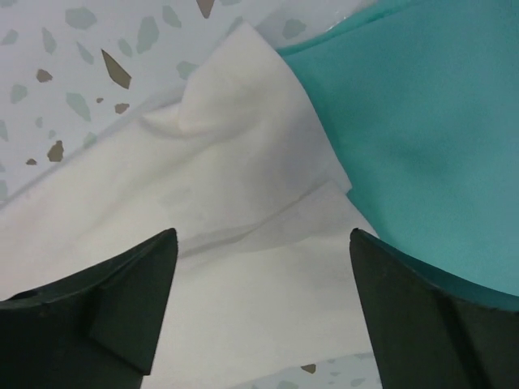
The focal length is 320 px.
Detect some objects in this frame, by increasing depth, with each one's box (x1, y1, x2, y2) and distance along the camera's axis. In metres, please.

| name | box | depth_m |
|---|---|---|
| teal cloth | [279, 0, 519, 295] | 0.173 |
| white cloth | [0, 25, 371, 389] | 0.209 |

